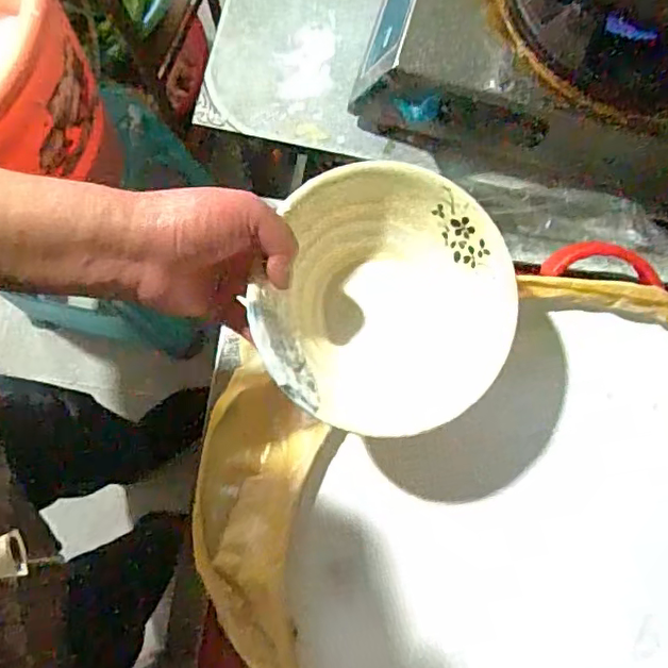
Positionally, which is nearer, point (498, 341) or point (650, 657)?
point (498, 341)

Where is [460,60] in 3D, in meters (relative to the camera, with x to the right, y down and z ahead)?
(0.109, -0.237, 0.535)

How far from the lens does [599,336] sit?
1.627ft

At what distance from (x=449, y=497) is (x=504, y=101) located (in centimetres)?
34.1

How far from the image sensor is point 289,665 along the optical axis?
0.478 m

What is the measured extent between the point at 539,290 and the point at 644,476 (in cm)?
16.8

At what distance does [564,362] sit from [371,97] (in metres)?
0.301

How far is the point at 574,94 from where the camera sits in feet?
1.715

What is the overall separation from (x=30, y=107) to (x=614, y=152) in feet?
1.708

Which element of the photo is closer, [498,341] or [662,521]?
[498,341]

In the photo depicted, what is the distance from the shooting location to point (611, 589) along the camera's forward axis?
476mm

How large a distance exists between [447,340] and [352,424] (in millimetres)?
90

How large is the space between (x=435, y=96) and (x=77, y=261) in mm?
357

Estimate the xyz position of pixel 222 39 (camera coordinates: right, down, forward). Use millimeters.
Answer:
(-114, -303, 636)

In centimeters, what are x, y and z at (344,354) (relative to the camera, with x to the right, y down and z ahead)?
(0.7, 1.4, 42.7)

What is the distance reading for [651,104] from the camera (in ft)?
1.685

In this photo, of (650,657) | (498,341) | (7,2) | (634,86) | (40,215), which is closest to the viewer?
(40,215)

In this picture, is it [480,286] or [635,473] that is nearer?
[480,286]

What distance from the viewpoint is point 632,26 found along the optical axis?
471 mm

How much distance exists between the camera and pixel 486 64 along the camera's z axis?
528 millimetres

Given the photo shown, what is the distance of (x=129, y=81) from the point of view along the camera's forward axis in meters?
0.945

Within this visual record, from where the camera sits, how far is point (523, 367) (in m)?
0.514

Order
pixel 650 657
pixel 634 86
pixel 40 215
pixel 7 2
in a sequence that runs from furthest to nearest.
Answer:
pixel 7 2
pixel 634 86
pixel 650 657
pixel 40 215
